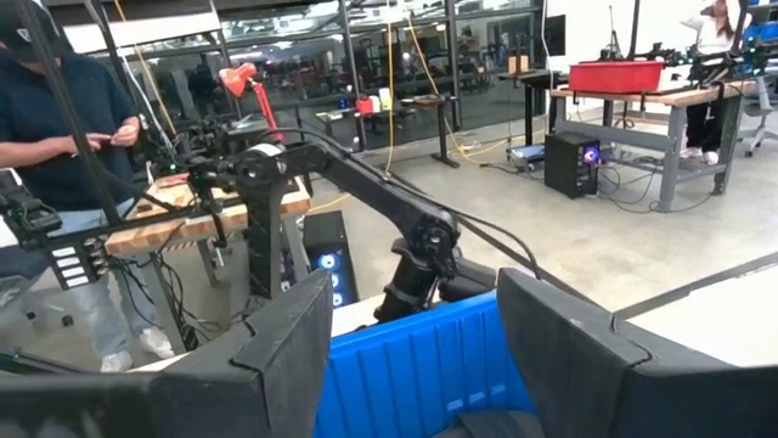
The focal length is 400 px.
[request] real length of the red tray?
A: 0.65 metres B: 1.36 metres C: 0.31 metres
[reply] A
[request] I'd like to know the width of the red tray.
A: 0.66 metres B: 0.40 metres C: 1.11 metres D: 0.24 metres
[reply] D
